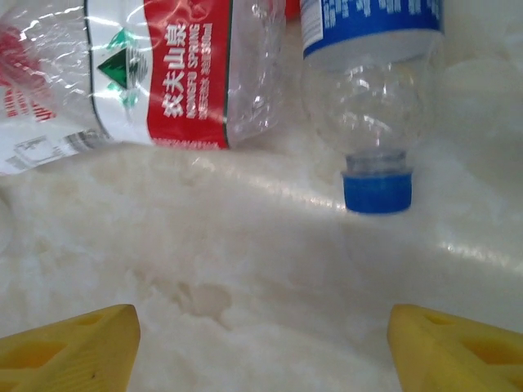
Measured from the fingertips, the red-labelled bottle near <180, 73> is 10.8 centimetres away.
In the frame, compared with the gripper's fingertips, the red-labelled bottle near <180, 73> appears higher.
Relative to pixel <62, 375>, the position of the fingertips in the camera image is higher.
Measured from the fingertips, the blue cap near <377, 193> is 7.7 centimetres away.
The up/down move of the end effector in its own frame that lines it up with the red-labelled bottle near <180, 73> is 6.1 centimetres up.
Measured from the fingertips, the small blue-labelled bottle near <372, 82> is 9.9 centimetres away.
